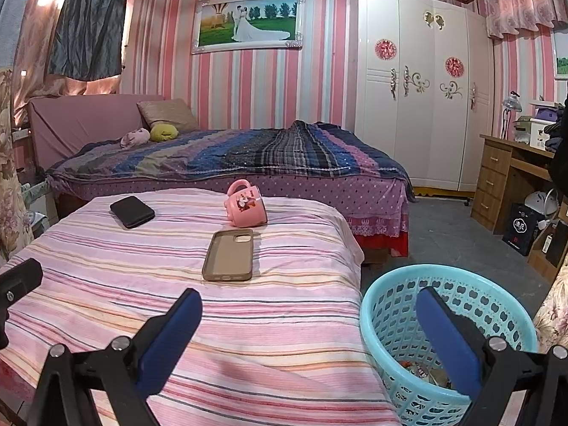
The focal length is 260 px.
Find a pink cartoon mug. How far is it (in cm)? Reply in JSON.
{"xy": [244, 206], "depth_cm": 47.7}
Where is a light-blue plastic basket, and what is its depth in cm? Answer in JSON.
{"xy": [393, 334], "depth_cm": 39.3}
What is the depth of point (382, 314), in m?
0.357
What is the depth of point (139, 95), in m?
2.176
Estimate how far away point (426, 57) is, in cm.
200.5
